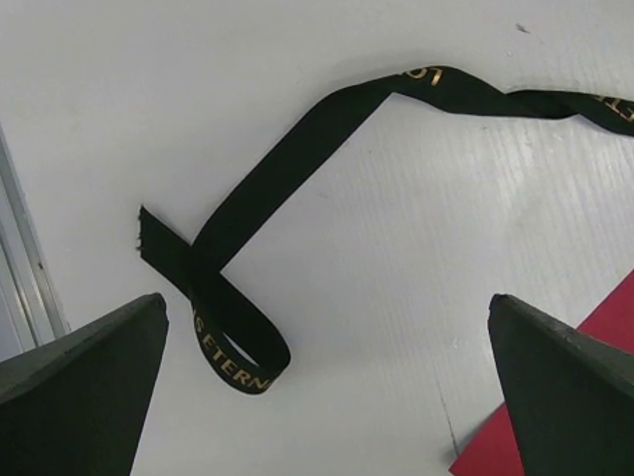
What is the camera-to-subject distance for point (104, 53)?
307mm

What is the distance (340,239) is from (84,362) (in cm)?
20.5

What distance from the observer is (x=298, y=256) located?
0.996 feet

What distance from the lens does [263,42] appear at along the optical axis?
291mm

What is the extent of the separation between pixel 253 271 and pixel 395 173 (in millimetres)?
96

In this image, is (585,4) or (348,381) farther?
(348,381)

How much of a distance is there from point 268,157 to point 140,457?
0.662ft

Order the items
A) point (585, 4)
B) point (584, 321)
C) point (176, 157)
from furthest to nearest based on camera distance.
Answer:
1. point (176, 157)
2. point (584, 321)
3. point (585, 4)

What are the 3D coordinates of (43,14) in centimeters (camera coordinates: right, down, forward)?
(-15.3, -12.5, 31.0)

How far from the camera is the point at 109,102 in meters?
0.310

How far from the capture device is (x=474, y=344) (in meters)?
0.293

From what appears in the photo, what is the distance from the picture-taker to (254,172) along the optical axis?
11.82 inches

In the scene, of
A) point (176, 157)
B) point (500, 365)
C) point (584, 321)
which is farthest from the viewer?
point (176, 157)

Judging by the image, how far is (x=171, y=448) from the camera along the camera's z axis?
1.095ft

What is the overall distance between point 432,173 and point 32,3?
0.794 feet

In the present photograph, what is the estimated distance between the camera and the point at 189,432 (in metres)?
0.330

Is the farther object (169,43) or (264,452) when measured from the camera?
(264,452)

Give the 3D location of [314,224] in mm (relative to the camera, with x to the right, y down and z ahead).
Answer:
(-1, -8, 299)

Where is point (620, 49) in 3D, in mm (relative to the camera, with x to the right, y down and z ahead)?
(148, -92, 262)

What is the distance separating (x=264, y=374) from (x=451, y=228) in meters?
0.125

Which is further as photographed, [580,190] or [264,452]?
[264,452]

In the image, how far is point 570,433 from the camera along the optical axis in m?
0.096

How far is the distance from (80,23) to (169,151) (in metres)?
0.087
